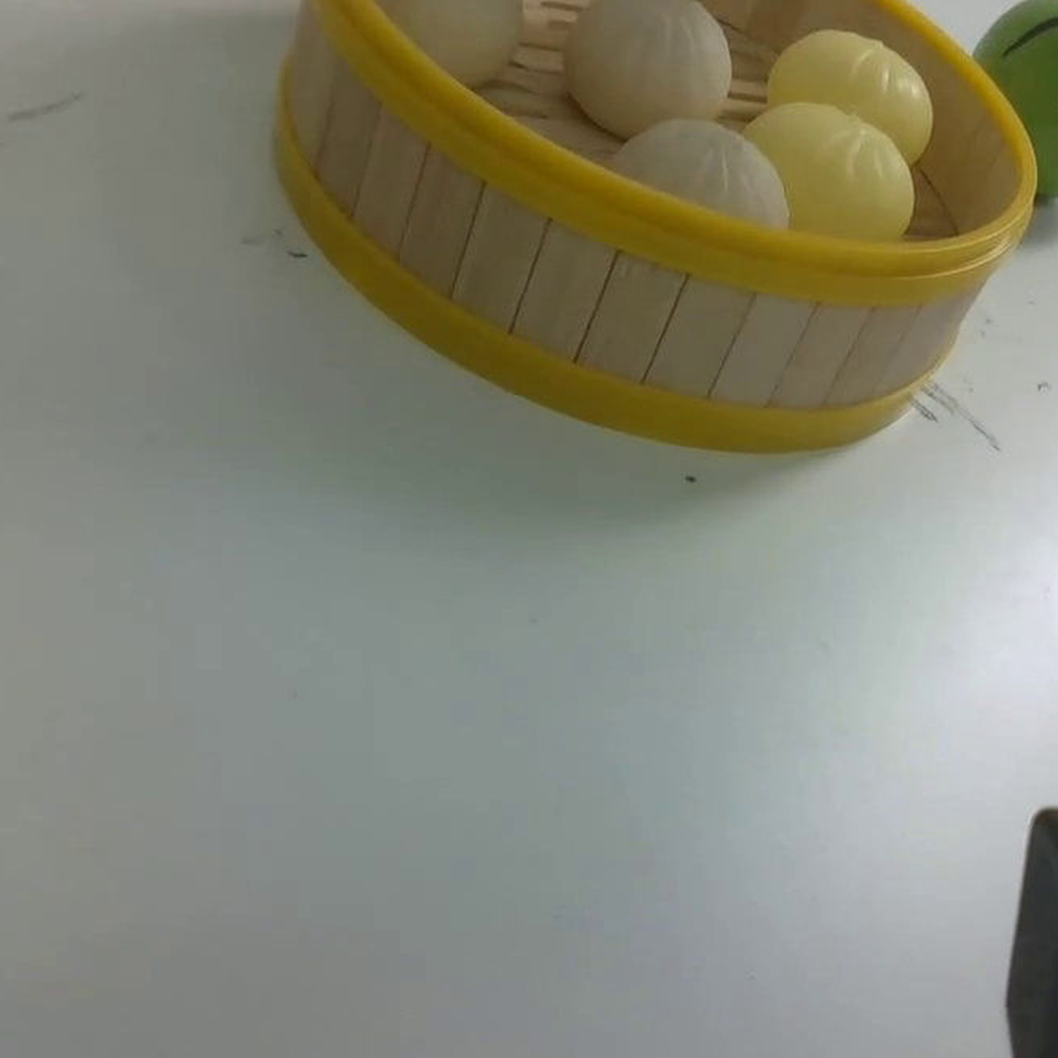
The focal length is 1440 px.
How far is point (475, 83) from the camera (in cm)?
41.5
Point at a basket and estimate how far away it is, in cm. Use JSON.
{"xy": [703, 330], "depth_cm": 36.3}
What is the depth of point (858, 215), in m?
0.413
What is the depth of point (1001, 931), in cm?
31.0
